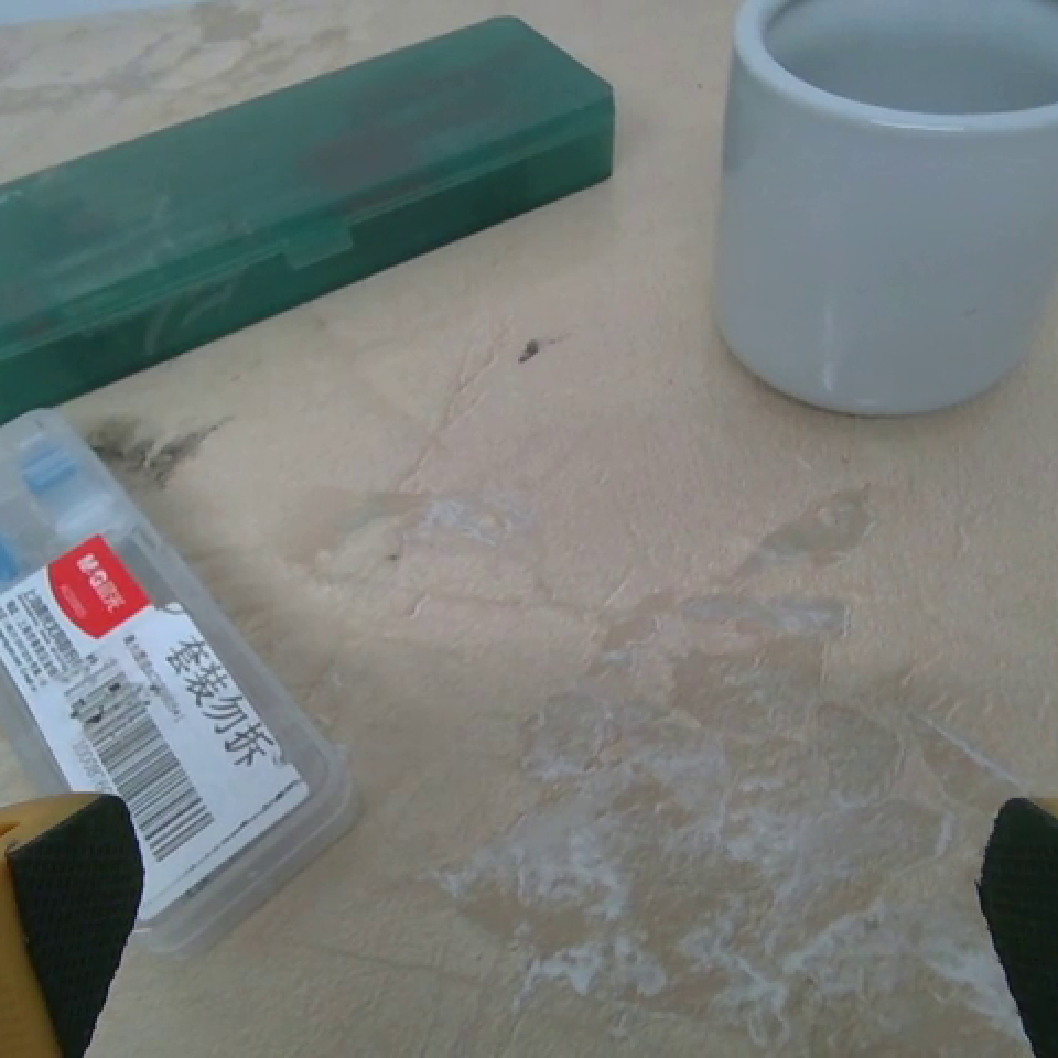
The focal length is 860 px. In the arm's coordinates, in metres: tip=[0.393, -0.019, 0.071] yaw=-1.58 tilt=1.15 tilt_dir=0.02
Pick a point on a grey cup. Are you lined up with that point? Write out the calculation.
Grey cup: pixel (933, 188)
Going straight down, the gripper lands at: (595, 974)
Offset right in the picture ≈ 0.069 m
Offset up in the picture ≈ 0.114 m
Picture right, in the arm's axes = (cos(yaw), sin(yaw)) = (cos(-1.58), sin(-1.58)) = (-0.009, -1.000)
Picture up, in the arm's axes = (-sin(yaw), cos(yaw)) = (1.000, -0.009)
Move = offset right × picture right + offset up × picture up = 0.069 × (-0.009, -1.000) + 0.114 × (1.000, -0.009) = (0.113, -0.070) m
Target = tip + move = (0.393, -0.019) + (0.113, -0.070) = (0.506, -0.089) m
Length of the move = √(0.113² + (-0.070)²) = 0.133 m
Lined up (within 0.02 m)? 0.133 ≥ 0.02, so no
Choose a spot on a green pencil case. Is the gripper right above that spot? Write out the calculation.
Green pencil case: pixel (250, 210)
Going straight down, the gripper lands at: (595, 974)
Offset right in the picture ≈ -0.086 m
Offset up in the picture ≈ 0.182 m
Picture right, in the arm's axes = (cos(yaw), sin(yaw)) = (cos(-1.58), sin(-1.58)) = (-0.009, -1.000)
Picture up, in the arm's axes = (-sin(yaw), cos(yaw)) = (1.000, -0.009)
Move = offset right × picture right + offset up × picture up = -0.086 × (-0.009, -1.000) + 0.182 × (1.000, -0.009) = (0.183, 0.084) m
Target = tip + move = (0.393, -0.019) + (0.183, 0.084) = (0.576, 0.065) m
Length of the move = √(0.183² + 0.084²) = 0.201 m
Lined up (within 0.02 m)? 0.201 ≥ 0.02, so no
